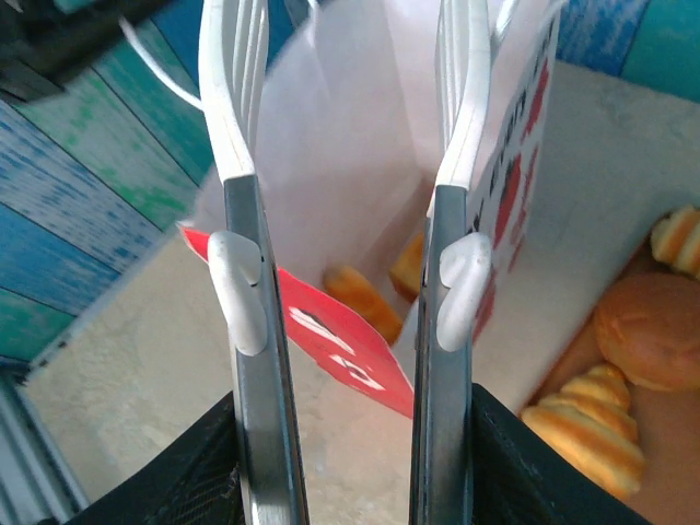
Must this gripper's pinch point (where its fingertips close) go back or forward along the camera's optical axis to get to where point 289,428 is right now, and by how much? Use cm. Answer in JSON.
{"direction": "back", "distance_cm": 1.8}

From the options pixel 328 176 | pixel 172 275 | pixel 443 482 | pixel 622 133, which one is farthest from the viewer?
pixel 172 275

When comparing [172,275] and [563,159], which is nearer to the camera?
[563,159]

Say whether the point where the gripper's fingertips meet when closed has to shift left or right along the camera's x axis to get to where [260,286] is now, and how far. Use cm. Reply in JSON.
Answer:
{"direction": "left", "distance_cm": 1.9}

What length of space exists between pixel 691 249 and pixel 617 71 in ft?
0.87

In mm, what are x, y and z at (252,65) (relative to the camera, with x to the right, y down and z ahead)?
(-24, -47, 103)

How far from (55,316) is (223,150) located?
594 millimetres

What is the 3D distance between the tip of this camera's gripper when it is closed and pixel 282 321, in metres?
0.03

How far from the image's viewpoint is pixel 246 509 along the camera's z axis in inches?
2.94

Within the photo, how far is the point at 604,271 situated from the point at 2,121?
1.906ft

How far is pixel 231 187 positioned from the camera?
90mm

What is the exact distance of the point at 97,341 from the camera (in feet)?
1.63

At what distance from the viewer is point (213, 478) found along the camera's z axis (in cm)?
7.0

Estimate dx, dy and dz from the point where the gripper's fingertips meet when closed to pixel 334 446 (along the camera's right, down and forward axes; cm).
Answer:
(-1.6, 13.5, 28.7)

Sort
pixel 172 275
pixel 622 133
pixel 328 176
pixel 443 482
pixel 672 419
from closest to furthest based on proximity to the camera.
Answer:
1. pixel 443 482
2. pixel 328 176
3. pixel 672 419
4. pixel 622 133
5. pixel 172 275

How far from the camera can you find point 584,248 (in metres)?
0.41

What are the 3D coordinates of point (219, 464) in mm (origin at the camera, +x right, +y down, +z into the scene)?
(-22, 34, 72)

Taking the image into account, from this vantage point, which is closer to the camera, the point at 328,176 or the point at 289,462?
the point at 289,462

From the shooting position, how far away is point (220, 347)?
17.91 inches

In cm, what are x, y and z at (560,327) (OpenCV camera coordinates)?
(18.8, 6.0, 38.1)

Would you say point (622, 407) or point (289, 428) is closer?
point (289, 428)

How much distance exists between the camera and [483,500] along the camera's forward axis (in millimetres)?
78

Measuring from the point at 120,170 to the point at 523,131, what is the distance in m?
0.47

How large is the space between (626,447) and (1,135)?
592 mm

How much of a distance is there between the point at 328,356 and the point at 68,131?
382 millimetres

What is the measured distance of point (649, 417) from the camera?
0.33 metres

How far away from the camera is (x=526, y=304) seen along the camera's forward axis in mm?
397
